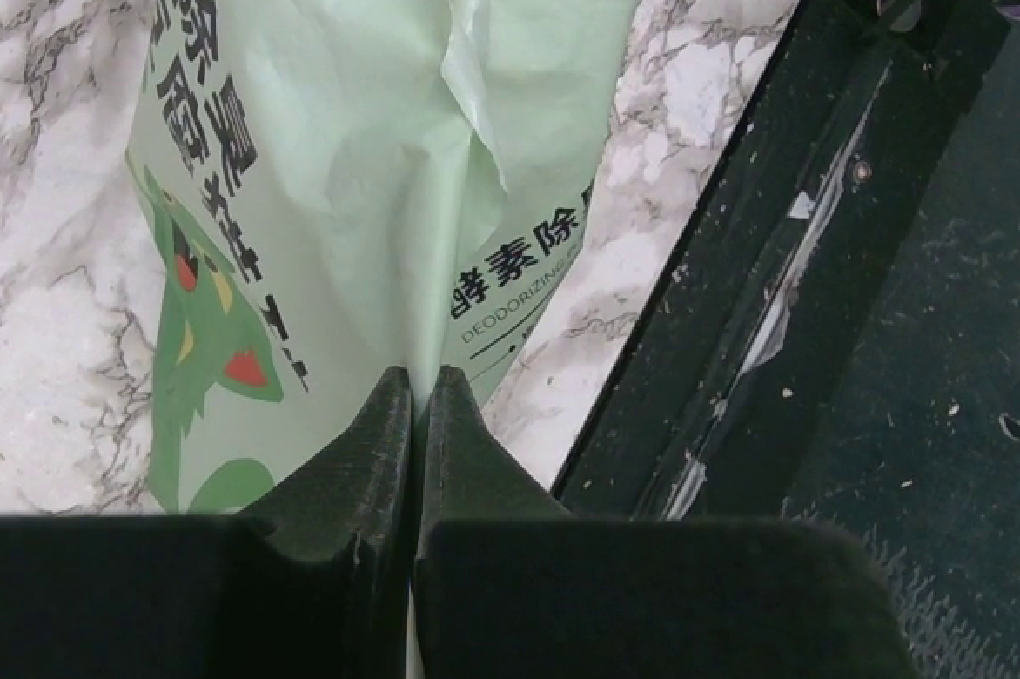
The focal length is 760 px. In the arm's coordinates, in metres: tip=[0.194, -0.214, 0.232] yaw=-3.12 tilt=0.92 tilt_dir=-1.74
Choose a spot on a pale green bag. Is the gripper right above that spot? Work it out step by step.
Pale green bag: at (371, 124)
Spot straight below the gripper: (331, 338)
Error right in the picture ~ -0.011 m (as if seen from straight overhead; perspective puts the point's pixel right of the landing spot)
Error up in the picture ~ 0.051 m
Picture right, in the arm's axes = (cos(yaw), sin(yaw)) = (cos(-3.12), sin(-3.12)) = (-1.000, -0.022)
Picture up, in the arm's axes = (-sin(yaw), cos(yaw)) = (0.022, -1.000)
Move = error right * picture right + error up * picture up = -0.011 * (-1.000, -0.022) + 0.051 * (0.022, -1.000) = (0.012, -0.051) m
Target = tip + move = (0.194, -0.214) + (0.012, -0.051) = (0.206, -0.265) m
Length of the move = sqrt(0.012**2 + (-0.051)**2) = 0.052 m
Lined up (within 0.02 m)? 0.052 >= 0.02, so no
